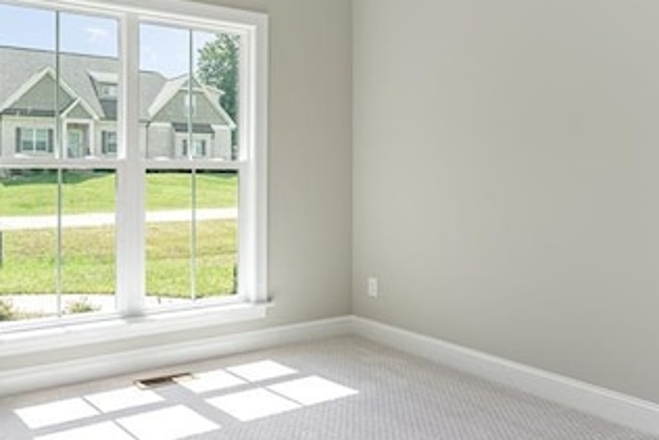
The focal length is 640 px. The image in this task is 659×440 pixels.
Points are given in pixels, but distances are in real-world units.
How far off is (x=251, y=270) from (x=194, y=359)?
0.64 m

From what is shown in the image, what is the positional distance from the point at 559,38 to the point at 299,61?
1.58 m

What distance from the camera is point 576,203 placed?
123 inches

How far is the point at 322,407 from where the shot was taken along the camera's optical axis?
10.1ft

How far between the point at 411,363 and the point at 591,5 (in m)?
2.10

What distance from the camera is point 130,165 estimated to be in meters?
3.42

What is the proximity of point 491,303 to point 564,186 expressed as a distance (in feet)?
2.44

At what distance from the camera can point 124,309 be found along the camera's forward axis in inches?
136

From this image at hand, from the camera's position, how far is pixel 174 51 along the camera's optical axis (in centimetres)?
357

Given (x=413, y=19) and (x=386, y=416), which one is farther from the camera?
(x=413, y=19)

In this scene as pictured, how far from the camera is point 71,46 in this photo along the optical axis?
10.4 ft

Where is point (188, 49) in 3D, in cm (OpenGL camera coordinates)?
(-84, 102, -364)

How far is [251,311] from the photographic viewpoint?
12.8 ft

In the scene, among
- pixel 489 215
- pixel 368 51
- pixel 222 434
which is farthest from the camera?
pixel 368 51

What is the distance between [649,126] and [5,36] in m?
3.01

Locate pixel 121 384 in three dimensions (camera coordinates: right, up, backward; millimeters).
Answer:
(-1076, -841, -3228)

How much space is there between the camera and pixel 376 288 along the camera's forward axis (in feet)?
13.9

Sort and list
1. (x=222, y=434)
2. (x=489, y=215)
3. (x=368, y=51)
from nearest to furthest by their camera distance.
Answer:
(x=222, y=434) < (x=489, y=215) < (x=368, y=51)

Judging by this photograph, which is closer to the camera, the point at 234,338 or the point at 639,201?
the point at 639,201

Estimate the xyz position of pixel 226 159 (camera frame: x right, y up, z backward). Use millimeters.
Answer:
(-650, 378, -3863)

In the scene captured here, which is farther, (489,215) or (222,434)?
(489,215)

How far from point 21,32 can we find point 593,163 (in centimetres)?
283

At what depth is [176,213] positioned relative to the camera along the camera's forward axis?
3.67m
